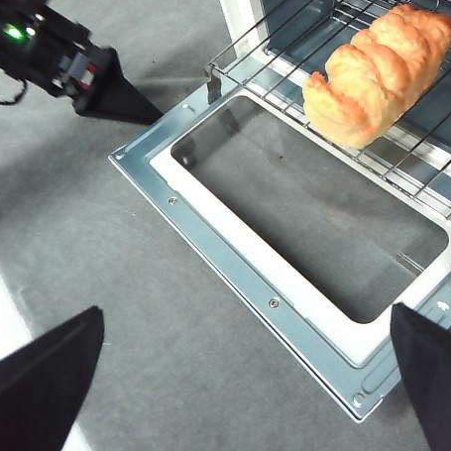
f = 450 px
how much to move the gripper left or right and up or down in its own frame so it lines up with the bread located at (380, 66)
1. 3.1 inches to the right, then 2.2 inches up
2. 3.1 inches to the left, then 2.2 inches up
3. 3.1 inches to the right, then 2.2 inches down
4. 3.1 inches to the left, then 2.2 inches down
1. 3.1 inches to the right, then 2.2 inches up
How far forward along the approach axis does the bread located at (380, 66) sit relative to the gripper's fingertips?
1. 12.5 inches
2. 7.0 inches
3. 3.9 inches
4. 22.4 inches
2. 7.0 inches
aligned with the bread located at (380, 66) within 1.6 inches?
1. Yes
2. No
2. No
